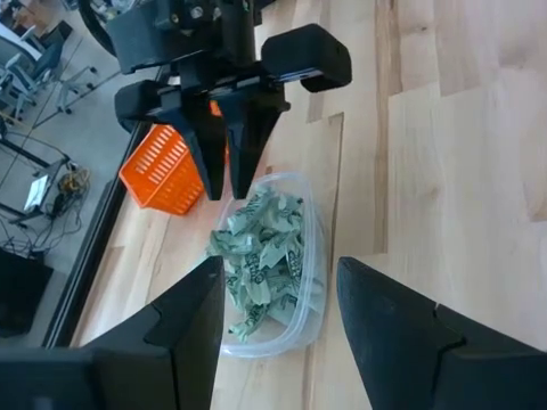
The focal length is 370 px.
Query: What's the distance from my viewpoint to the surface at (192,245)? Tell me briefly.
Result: 40.4cm.
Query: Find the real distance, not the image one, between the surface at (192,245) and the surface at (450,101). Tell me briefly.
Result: Roughly 28.2cm.
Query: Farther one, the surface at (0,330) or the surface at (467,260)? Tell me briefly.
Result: My answer is the surface at (0,330).
